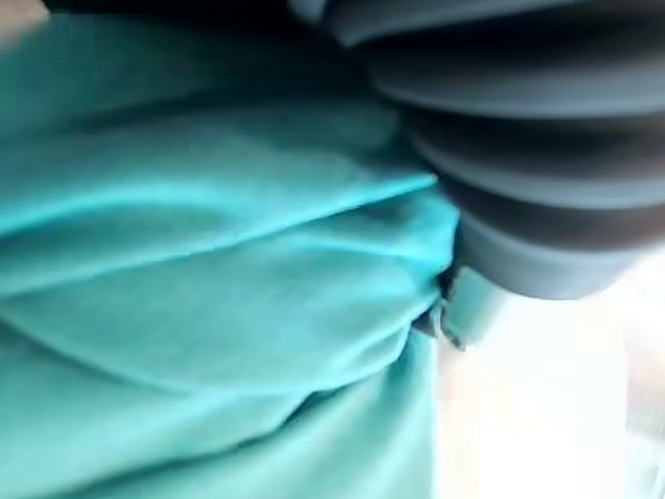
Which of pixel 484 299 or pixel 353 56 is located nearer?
pixel 353 56

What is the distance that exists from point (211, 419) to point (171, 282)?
29 millimetres

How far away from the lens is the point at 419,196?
0.104m

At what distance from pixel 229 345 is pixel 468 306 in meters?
0.077

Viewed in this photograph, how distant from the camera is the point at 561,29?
0.199 feet

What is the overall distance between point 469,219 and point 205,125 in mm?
56

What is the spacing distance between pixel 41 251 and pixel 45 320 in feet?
0.041

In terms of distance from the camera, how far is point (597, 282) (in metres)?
0.108

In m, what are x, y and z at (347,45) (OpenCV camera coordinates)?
(0.003, -0.036, 0.080)

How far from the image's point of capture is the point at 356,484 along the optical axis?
4.46 inches

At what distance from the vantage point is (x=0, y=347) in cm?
7.3

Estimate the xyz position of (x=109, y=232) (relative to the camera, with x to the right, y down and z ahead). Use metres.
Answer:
(-0.038, -0.003, 0.075)

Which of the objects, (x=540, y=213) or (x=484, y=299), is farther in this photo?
(x=484, y=299)

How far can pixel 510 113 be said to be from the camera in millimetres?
69

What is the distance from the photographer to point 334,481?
10.9 cm

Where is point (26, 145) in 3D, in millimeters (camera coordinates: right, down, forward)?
(-53, -18, 76)

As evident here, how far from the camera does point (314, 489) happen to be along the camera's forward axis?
10.6 centimetres

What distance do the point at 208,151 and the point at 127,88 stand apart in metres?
0.026

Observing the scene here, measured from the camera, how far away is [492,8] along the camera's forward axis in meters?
0.059

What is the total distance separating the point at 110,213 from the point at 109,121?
2.1 centimetres
